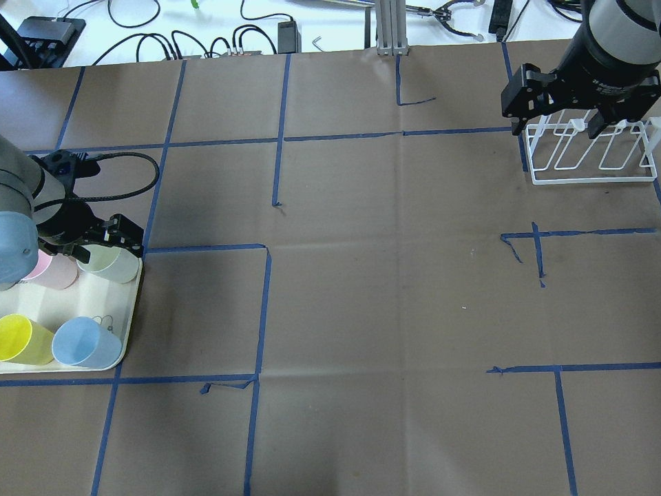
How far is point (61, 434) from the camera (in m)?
0.77
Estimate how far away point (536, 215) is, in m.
0.89
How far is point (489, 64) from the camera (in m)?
1.04
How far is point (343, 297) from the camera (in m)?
0.85
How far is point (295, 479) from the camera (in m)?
0.73
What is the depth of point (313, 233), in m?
0.90
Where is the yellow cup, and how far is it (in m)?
(10, 337), 0.801 m
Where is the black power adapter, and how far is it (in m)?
(290, 39), 1.198 m
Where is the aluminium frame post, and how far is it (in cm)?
(392, 22), 99.3 cm
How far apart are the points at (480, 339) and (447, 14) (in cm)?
84.8
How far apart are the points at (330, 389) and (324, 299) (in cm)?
15.5
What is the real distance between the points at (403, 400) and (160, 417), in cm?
39.2
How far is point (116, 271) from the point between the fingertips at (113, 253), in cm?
4.6
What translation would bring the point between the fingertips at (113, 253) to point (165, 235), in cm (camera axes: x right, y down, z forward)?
3.3, -3.4, 11.4
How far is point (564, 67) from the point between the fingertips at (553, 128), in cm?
13.0
